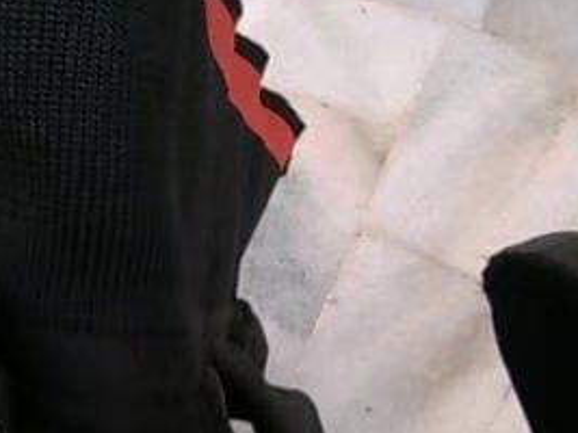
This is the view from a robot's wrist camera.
Q1. Taking depth into account, what's the distance between pixel <185, 269> and pixel <349, 401>? Round it.
A1. 74 centimeters

Q2. Find how much deeper pixel <306, 364> is than pixel <185, 269> in this image. Round it.
A2. 73 centimeters

Q3. ok so pixel <98, 340> and pixel <347, 29>, which one is further away from the camera in this shot
A3. pixel <347, 29>

Q4. What distance separates pixel <447, 191> from pixel <98, 340>? Round it.
A4. 84 centimeters

Q5. how far is pixel <347, 29> from pixel <306, 364> in real life
Round it.
A5. 37 centimeters

Q6. Quick one: depth of pixel <447, 191>? Round it.
A6. 91 centimeters

Q7. How far away from the viewer does pixel <7, 237> sit? Round it.
A7. 9 centimeters

Q8. From where this photo was taken, how far away is pixel <349, 401>? Round it.
A8. 82 centimeters

